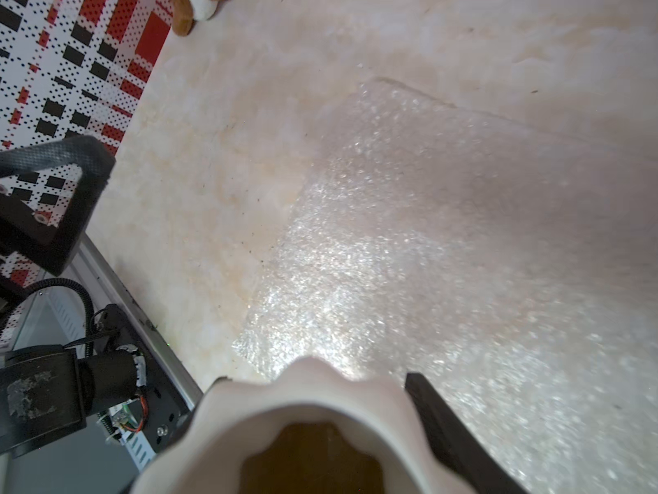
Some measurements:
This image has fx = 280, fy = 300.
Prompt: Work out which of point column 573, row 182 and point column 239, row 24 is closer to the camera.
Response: point column 573, row 182

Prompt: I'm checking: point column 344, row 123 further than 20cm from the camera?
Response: yes

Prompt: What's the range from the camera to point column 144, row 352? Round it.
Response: 35cm

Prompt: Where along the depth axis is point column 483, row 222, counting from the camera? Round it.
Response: 23cm

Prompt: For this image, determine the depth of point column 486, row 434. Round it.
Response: 22cm

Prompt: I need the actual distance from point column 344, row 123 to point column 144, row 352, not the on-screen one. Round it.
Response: 37cm

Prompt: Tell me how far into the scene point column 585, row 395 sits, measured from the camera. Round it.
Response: 20cm

